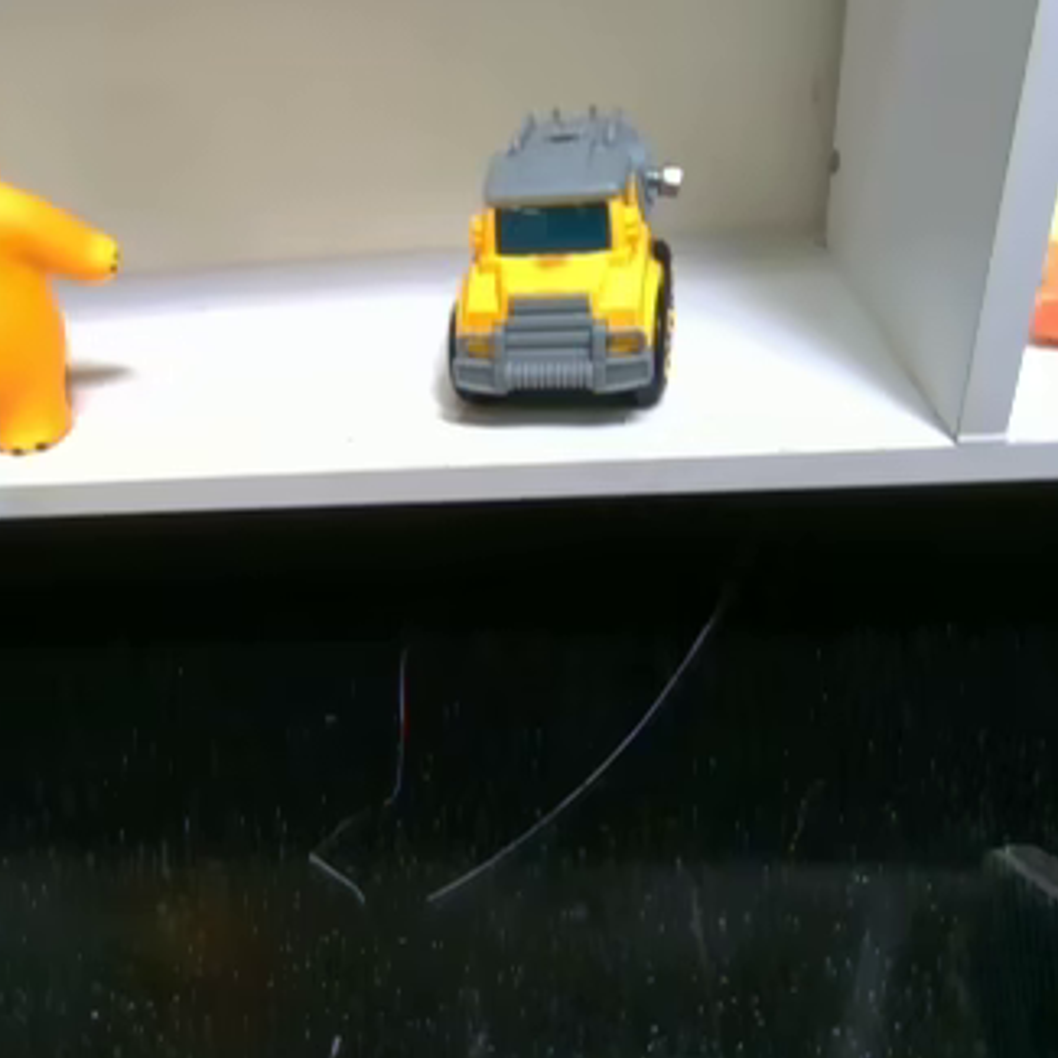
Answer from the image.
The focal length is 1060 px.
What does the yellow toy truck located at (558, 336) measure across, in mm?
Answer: 56
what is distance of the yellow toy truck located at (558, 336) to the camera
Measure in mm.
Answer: 287
